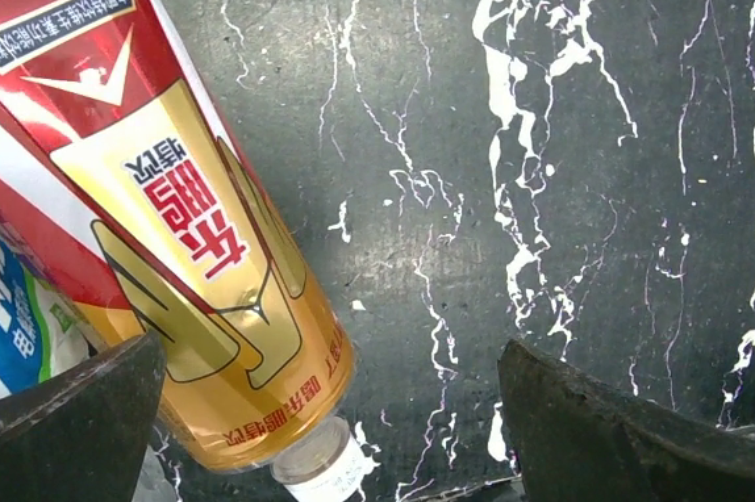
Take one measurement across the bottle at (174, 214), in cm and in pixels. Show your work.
Physical span ≈ 5.8 cm
Edges: (73, 301), (242, 156)
Span in pixels = sqrt((242 - 73)^2 + (301 - 156)^2) = 223 px
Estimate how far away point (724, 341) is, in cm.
28.3
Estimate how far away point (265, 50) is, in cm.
20.0
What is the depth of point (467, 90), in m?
0.22
